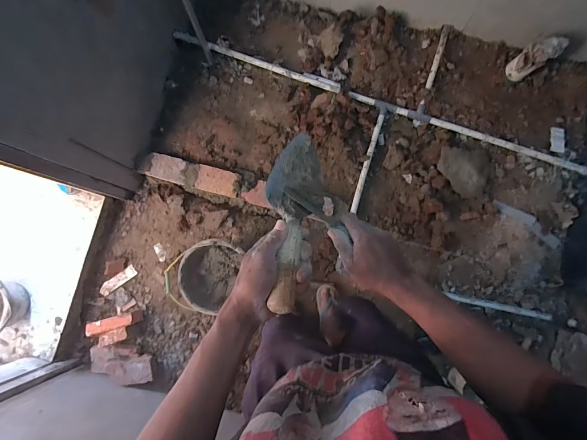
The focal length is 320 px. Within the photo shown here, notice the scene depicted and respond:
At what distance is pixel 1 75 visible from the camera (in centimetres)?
84.4

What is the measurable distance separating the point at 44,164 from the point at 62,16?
17.47 inches

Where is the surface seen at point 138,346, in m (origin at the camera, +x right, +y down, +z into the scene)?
(-0.668, 0.543, 1.396)

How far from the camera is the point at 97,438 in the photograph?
1.053m

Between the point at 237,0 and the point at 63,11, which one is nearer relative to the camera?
the point at 63,11

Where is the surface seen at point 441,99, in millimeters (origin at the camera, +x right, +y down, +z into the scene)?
(679, -551, 1484)

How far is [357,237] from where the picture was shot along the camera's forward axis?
0.474m

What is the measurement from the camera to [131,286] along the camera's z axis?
1.445 metres

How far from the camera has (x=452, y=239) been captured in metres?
1.353

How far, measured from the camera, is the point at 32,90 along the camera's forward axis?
0.926 metres

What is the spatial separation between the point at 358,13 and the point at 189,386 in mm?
1644

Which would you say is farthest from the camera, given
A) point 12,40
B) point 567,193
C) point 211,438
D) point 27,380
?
point 567,193

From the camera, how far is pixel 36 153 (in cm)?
100.7

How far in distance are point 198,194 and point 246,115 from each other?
1.391 ft

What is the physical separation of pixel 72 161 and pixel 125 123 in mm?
257

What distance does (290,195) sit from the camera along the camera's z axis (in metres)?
0.496

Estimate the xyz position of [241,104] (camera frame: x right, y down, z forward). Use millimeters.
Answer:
(-243, -537, 1512)

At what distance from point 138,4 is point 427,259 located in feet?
4.820

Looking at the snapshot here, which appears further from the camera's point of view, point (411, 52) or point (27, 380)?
point (411, 52)

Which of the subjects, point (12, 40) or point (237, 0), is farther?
point (237, 0)

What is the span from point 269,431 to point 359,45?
1.558m

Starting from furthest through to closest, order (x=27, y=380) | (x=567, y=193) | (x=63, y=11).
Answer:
(x=567, y=193), (x=27, y=380), (x=63, y=11)

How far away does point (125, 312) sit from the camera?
142.2cm
